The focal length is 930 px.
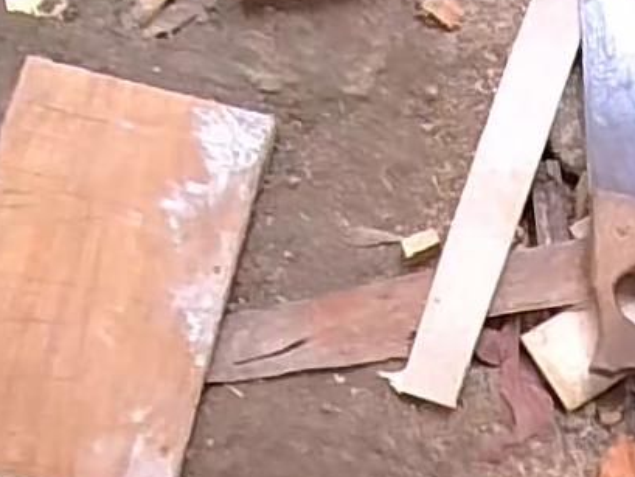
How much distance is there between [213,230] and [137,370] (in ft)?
0.330

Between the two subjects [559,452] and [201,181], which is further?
[201,181]

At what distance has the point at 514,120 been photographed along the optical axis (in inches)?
23.83

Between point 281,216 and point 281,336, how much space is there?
0.080m

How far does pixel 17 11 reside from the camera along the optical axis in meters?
0.690

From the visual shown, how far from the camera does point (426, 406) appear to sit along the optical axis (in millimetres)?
572

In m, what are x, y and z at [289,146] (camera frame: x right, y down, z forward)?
(-0.017, -0.060, 0.639)

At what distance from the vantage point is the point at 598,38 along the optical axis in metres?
0.604

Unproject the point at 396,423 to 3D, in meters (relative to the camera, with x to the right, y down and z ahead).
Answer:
(0.049, 0.115, 0.574)

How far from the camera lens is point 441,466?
1.853 ft

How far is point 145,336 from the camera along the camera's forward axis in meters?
0.602

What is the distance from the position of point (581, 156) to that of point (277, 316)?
0.734ft

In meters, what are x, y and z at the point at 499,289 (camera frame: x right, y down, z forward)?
(0.115, 0.032, 0.582)

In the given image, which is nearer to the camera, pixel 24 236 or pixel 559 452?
pixel 559 452

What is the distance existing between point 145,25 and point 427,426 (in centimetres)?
33.3

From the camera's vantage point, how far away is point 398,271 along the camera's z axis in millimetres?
600

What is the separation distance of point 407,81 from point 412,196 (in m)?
0.078

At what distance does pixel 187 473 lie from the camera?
0.587 meters

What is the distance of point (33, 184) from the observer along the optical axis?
637mm

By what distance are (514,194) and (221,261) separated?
7.59 inches
